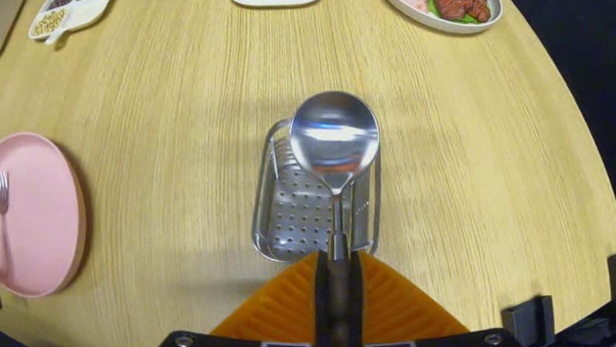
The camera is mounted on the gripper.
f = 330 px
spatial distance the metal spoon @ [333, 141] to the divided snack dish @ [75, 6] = 20.6 inches.
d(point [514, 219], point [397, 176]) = 5.5 inches.
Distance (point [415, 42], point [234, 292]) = 14.9 inches.
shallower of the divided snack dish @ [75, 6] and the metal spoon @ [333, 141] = The metal spoon.
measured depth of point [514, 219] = 11.6 inches.
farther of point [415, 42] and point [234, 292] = Point [415, 42].
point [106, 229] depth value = 11.2 inches.
